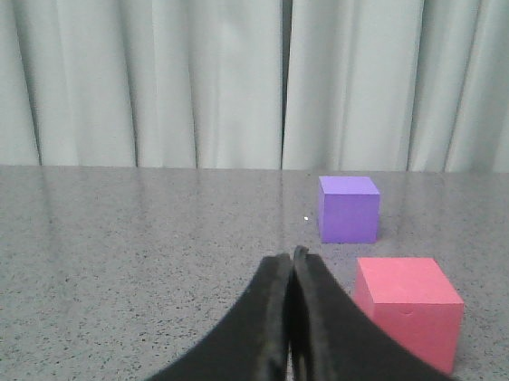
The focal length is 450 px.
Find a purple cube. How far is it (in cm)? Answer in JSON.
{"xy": [349, 199], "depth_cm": 47.9}
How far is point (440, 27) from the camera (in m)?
0.657
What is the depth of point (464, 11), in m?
0.639
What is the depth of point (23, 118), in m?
0.689
